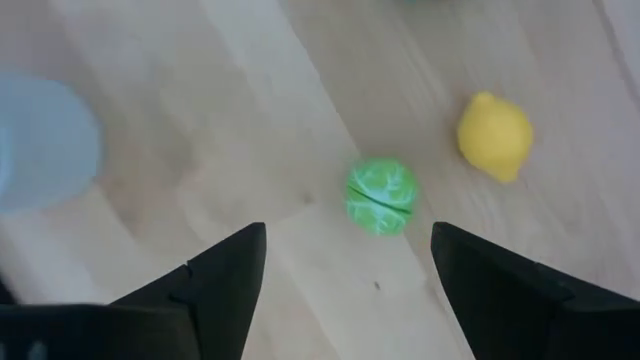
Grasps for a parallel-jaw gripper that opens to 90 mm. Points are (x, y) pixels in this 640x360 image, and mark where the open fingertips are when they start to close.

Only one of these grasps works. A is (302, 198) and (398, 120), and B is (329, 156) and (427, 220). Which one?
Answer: B

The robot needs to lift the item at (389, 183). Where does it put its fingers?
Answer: [[339, 221], [417, 160]]

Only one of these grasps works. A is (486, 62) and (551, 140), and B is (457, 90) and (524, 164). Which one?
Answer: B

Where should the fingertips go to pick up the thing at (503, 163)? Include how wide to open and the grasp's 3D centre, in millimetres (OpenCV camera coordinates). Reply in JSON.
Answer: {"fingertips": [[482, 194], [488, 79]], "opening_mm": 79, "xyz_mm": [114, -31, 224]}

